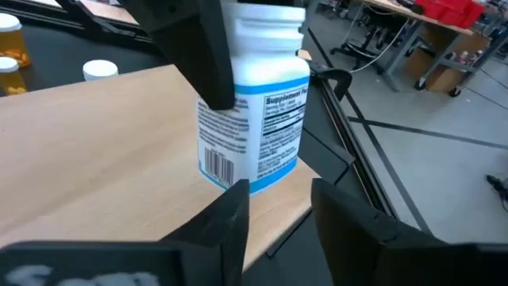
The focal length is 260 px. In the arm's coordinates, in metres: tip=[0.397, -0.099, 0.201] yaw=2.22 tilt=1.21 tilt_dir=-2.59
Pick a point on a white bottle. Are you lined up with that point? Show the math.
White bottle: at (249, 134)
Where the gripper would land if lowered vertically: (245, 251)
Offset right in the picture ≈ -0.018 m
Offset up in the picture ≈ 0.011 m
Picture right, in the arm's axes = (cos(yaw), sin(yaw)) = (cos(2.22), sin(2.22)) = (-0.605, 0.797)
Picture up, in the arm's axes = (-sin(yaw), cos(yaw)) = (-0.797, -0.605)
Move = offset right × picture right + offset up × picture up = -0.018 × (-0.605, 0.797) + 0.011 × (-0.797, -0.605) = (0.002, -0.021) m
Target = tip + move = (0.397, -0.099) + (0.002, -0.021) = (0.399, -0.120) m
Length of the move = √(0.002² + (-0.021)²) = 0.021 m
Lined up (within 0.02 m)? 0.021 ≥ 0.02, so no
